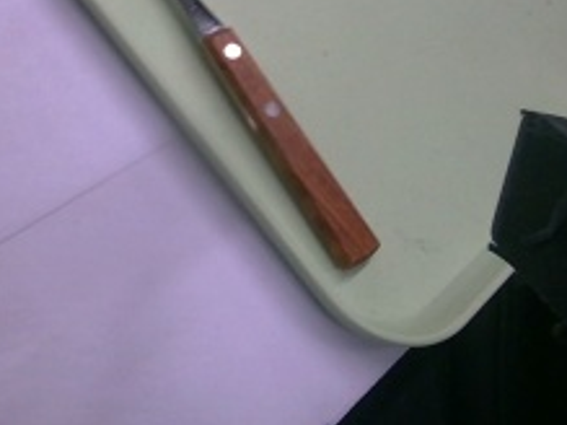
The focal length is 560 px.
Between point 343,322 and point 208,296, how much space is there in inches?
1.79

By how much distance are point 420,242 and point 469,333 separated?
3.5 cm

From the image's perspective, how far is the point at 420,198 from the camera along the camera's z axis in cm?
22.9

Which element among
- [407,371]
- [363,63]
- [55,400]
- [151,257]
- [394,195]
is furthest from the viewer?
[363,63]

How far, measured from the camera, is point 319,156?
0.686 ft

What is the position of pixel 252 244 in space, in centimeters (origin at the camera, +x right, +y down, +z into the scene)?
(-1.1, 1.1, 19.7)

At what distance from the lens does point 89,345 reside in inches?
6.41

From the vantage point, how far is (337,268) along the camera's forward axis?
20.4cm

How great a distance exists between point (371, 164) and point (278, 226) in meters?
0.053

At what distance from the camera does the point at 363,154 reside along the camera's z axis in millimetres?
227

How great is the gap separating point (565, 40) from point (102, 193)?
0.810 ft

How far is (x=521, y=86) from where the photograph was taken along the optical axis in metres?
0.277

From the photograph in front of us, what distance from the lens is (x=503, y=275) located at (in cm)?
22.2

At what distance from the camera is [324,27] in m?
0.245

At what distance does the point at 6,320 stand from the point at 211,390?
6.5 centimetres

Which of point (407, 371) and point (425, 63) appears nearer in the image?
point (407, 371)

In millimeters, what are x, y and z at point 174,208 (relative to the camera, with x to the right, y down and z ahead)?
(-37, -1, 190)

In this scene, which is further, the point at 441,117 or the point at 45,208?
the point at 441,117

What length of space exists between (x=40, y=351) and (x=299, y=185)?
10.2 centimetres

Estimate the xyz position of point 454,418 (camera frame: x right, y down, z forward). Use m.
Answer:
(0.055, 0.068, 0.202)

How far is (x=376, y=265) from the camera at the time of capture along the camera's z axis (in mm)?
210

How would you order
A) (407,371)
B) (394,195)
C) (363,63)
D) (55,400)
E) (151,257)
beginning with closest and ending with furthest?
1. (55,400)
2. (151,257)
3. (407,371)
4. (394,195)
5. (363,63)

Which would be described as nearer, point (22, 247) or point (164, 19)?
point (22, 247)
